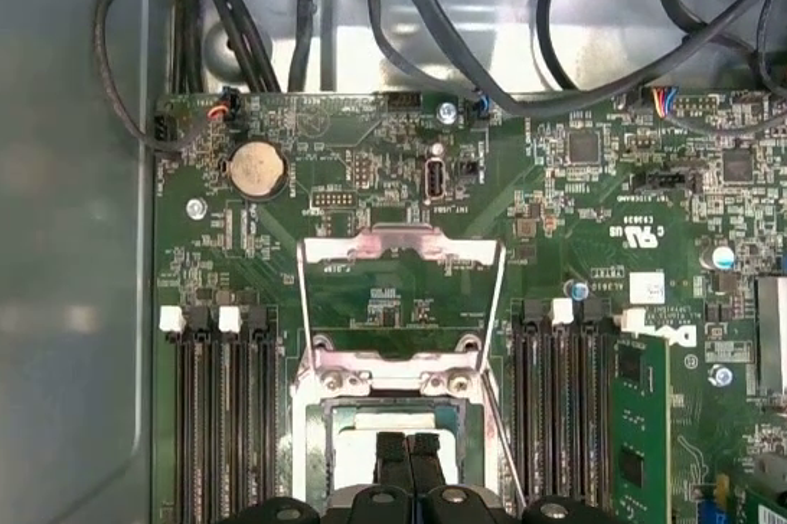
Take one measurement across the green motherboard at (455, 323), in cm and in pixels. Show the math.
Physical size ≈ 21.8 cm
Edges: (158, 321), (760, 327)
Size in the image = sqrt((760 - 158)^2 + (327 - 321)^2) = 602 px
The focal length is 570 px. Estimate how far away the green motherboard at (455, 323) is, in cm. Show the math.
Distance = focal length * physical size / size in the image = 570 * 21.8 / 602 = 20.6 cm
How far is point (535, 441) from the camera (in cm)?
20.7
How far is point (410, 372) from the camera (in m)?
0.205
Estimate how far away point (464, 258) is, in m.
0.209
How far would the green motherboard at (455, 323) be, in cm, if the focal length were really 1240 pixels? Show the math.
Distance = focal length * physical size / size in the image = 1240 * 21.8 / 602 = 44.9 cm
